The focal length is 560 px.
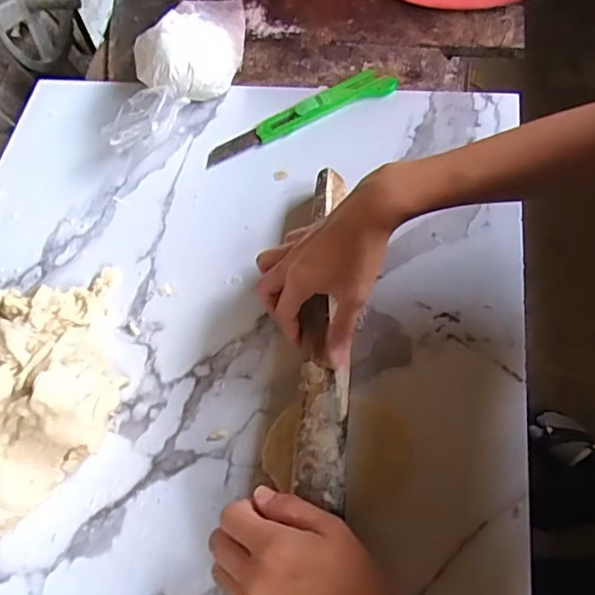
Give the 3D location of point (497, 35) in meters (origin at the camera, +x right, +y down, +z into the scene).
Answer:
(0.211, -0.278, 0.542)

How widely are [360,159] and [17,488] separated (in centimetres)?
35.3

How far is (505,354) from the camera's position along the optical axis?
424mm

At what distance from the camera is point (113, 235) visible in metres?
0.53

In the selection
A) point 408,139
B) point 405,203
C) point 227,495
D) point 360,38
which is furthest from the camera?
point 360,38

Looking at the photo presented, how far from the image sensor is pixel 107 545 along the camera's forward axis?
444 millimetres

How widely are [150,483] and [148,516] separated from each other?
21 millimetres

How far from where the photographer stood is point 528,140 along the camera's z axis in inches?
13.55

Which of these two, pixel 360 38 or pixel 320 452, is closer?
pixel 320 452

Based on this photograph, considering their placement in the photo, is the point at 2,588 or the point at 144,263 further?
the point at 144,263

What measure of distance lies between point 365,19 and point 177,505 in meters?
0.49

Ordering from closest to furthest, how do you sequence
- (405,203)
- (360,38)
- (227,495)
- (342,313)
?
(405,203) < (342,313) < (227,495) < (360,38)

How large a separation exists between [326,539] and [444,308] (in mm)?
186

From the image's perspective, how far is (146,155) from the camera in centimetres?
55.0

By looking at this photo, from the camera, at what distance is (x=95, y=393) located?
1.430 ft

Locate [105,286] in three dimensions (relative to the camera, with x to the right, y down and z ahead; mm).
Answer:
(-156, -13, 512)

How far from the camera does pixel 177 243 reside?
519 mm

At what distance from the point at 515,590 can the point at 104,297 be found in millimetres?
375

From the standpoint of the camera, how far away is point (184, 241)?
1.700 feet

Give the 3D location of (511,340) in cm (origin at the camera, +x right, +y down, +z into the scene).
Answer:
(16.6, 3.3, 42.6)

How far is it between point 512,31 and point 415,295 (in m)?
0.32

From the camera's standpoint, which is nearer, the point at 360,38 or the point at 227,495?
the point at 227,495

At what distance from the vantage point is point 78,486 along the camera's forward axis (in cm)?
46.2
